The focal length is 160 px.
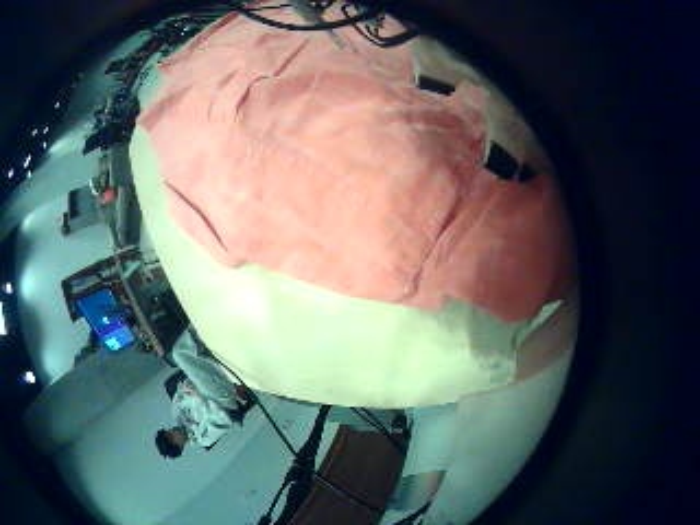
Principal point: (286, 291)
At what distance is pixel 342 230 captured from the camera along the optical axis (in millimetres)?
104

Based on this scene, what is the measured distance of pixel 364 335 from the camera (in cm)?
12.8

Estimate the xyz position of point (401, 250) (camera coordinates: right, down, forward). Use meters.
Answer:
(0.073, -0.026, 0.089)

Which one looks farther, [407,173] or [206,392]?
[206,392]

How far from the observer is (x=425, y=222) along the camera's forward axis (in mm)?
73

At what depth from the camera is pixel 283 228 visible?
12.6 cm

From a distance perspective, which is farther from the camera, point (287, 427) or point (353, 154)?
point (287, 427)

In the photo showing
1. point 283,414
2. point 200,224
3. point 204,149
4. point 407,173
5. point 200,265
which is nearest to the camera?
point 407,173

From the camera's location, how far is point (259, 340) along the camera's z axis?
0.212 meters

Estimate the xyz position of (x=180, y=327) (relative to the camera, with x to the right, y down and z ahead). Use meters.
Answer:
(-1.269, 0.433, 1.732)

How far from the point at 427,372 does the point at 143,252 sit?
4242 mm

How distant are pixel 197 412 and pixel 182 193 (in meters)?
1.451

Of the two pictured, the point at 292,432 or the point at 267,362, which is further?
the point at 292,432

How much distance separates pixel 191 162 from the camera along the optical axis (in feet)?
0.482

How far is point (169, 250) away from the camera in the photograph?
0.262 meters

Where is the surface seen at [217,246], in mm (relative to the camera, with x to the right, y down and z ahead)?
(-80, -52, 178)

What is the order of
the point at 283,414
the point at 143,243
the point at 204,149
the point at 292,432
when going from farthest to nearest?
the point at 143,243 > the point at 283,414 > the point at 292,432 > the point at 204,149

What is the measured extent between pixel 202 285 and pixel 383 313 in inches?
9.45

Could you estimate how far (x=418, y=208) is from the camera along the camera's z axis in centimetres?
7.2

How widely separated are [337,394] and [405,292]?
0.155m

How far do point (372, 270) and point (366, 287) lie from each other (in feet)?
0.046

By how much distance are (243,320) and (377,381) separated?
0.570 ft

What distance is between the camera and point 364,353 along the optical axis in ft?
0.441
